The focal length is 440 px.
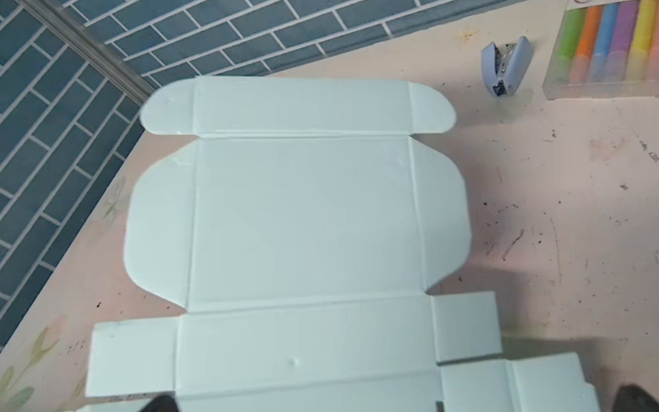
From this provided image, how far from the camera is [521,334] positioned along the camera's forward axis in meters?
0.308

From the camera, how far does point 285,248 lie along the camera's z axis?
10.61 inches

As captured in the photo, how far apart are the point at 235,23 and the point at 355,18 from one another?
0.210 metres

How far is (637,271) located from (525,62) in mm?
230

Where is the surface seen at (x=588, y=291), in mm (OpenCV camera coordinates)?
(181, 55, 295)

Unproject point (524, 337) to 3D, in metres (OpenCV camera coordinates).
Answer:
(0.138, 0.086, 0.306)

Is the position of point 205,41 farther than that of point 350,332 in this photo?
Yes

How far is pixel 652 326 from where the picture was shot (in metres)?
0.263

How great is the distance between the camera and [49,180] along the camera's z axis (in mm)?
848

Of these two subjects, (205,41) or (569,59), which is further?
(205,41)

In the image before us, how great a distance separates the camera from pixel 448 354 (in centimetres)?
24.8

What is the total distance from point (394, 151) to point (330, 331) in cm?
10.9

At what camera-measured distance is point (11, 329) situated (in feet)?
2.649

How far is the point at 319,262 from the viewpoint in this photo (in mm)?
267

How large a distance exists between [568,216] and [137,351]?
300mm

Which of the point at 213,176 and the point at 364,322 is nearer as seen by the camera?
the point at 364,322

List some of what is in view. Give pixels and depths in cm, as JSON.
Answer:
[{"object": "box", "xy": [301, 224], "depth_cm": 27.3}]

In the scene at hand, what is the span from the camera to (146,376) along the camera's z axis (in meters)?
0.255
